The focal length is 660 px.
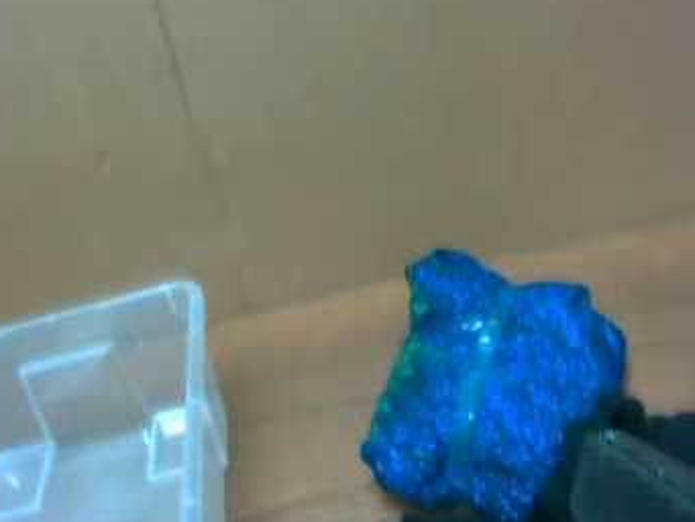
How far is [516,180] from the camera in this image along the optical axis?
2.320 feet

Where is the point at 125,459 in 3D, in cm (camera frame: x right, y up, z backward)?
(-20.2, -18.0, -58.9)

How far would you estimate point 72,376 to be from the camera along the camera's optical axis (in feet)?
1.897

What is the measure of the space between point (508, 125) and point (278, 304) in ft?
1.015

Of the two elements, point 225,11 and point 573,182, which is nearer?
point 225,11

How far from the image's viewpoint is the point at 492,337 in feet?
1.813

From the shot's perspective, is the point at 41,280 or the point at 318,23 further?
the point at 41,280

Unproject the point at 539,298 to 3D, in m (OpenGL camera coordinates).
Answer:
(0.155, -0.030, -0.568)

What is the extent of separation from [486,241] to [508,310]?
0.182 meters

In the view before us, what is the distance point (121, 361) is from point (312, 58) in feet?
1.094

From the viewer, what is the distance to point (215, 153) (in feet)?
2.150

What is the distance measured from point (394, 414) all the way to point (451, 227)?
0.864ft

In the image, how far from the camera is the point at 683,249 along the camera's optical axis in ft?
2.242

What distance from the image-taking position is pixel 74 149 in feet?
2.081

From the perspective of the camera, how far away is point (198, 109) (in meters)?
0.630

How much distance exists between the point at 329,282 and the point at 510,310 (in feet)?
0.771

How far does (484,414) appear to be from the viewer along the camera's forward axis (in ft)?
1.649

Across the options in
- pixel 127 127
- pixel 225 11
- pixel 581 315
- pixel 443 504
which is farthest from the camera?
pixel 127 127

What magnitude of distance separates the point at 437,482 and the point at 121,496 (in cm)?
26.7

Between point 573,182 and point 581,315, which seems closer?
point 581,315

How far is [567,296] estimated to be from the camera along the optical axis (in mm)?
568

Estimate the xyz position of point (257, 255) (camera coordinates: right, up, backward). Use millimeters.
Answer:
(-99, 6, -719)

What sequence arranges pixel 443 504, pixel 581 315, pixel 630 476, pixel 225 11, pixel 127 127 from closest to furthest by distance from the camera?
pixel 630 476 < pixel 443 504 < pixel 581 315 < pixel 225 11 < pixel 127 127
